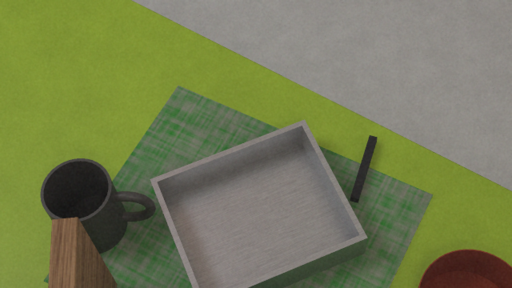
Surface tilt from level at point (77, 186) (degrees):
90 deg
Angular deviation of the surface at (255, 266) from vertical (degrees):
90 deg
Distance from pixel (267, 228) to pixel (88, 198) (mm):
194 millimetres
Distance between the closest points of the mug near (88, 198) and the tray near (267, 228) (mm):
5 millimetres
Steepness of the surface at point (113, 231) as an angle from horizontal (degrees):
90 deg
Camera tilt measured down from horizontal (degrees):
60 deg
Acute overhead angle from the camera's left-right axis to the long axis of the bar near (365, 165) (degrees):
71 deg
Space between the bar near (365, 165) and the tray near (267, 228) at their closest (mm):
12 millimetres
